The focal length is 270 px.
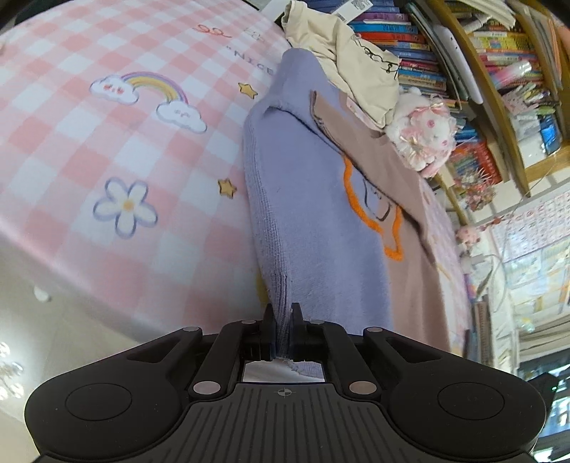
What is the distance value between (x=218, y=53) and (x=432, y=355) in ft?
1.115

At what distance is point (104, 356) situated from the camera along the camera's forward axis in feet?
0.330

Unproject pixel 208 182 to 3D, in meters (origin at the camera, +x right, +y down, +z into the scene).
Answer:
(-0.055, -0.045, 0.181)

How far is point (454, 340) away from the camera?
439mm

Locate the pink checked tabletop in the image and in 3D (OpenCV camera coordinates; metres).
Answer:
(106, 142), at (-0.116, -0.067, 0.134)

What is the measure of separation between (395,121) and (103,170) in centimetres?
59.7

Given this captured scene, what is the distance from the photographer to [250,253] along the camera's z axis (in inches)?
7.29

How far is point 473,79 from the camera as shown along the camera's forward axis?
408 mm

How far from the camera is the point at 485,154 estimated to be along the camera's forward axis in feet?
2.132

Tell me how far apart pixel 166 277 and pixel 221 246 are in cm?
4.4

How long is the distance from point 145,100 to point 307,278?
7.30 inches

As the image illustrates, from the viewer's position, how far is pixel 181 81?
0.638ft

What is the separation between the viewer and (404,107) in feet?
1.687

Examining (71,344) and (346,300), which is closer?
(71,344)

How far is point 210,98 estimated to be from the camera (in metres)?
0.211

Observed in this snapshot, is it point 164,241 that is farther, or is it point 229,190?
point 229,190

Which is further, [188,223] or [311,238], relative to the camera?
[311,238]

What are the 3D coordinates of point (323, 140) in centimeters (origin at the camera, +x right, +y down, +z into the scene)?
(4.4, -12.3, 29.2)
